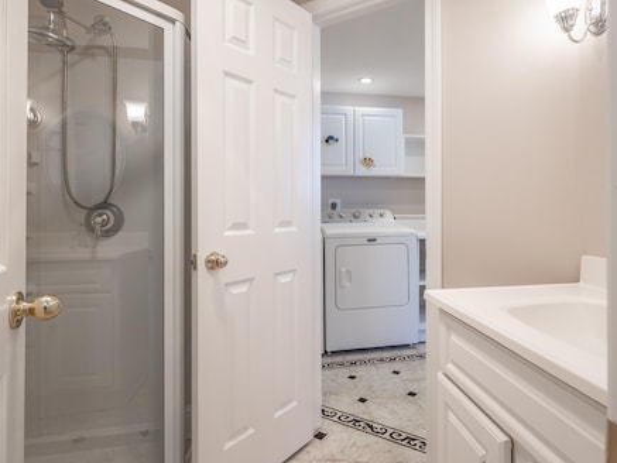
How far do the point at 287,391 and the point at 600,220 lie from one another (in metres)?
1.42

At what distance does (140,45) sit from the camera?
1512 millimetres

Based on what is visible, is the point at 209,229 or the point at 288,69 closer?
the point at 209,229

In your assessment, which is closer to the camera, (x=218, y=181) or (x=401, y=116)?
(x=218, y=181)

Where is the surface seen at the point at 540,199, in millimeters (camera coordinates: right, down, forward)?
(860, -118, 1270)

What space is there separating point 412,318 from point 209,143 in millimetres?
2267

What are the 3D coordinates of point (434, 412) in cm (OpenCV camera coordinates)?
(50, 71, 145)

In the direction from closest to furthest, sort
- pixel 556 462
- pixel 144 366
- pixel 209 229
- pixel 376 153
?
pixel 556 462, pixel 209 229, pixel 144 366, pixel 376 153

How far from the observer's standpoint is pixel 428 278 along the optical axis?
1.52 meters

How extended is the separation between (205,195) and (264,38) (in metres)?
0.71

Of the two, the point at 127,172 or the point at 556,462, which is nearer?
the point at 556,462

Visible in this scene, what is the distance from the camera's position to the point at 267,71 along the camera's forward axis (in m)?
1.53

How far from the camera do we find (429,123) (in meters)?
1.47

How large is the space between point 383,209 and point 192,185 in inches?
104

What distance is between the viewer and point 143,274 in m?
1.60

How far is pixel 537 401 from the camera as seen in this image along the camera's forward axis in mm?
668

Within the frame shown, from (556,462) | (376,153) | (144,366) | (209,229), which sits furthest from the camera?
(376,153)

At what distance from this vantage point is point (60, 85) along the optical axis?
4.69 ft

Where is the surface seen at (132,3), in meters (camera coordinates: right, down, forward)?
(-0.64, -0.84, 1.40)

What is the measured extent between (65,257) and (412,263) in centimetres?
231

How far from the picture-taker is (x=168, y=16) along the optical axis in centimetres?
149

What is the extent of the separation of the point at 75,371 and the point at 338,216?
241cm

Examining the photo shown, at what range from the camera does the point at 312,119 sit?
178cm
